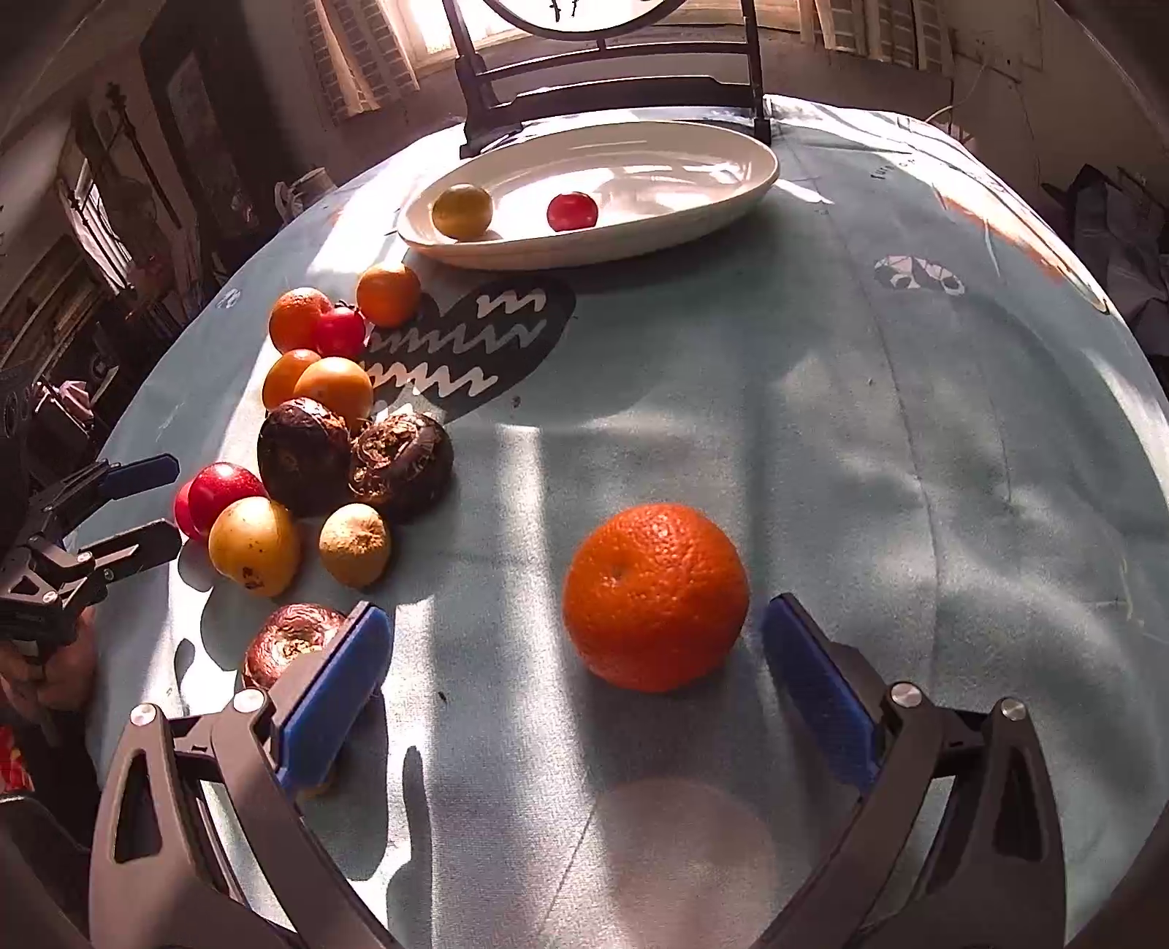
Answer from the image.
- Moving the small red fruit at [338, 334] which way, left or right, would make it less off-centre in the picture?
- right
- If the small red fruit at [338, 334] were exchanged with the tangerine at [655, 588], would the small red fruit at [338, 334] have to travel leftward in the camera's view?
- no
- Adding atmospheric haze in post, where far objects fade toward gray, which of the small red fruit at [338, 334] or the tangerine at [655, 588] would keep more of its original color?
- the tangerine
